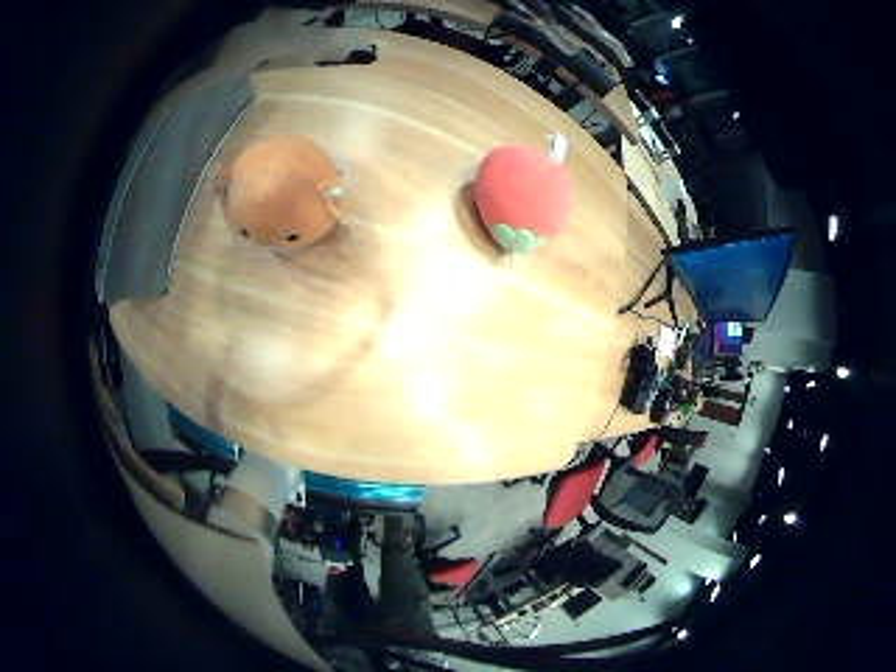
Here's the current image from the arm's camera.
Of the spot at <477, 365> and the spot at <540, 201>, the spot at <540, 201> is higher.
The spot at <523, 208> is 3.0 inches above the table.
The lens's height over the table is 9.7 inches.
